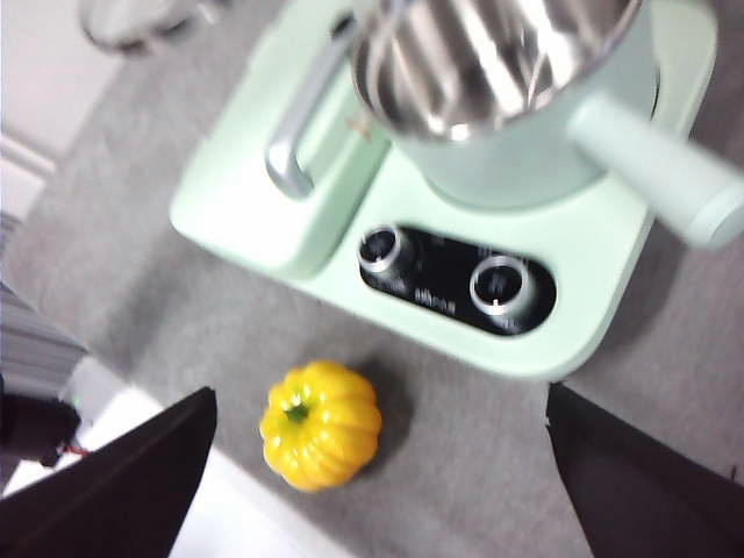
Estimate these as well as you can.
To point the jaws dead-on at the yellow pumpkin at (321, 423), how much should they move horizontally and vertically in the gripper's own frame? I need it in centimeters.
3.8 centimeters left, 13.3 centimeters down

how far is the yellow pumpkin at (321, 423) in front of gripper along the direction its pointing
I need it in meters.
0.170 meters

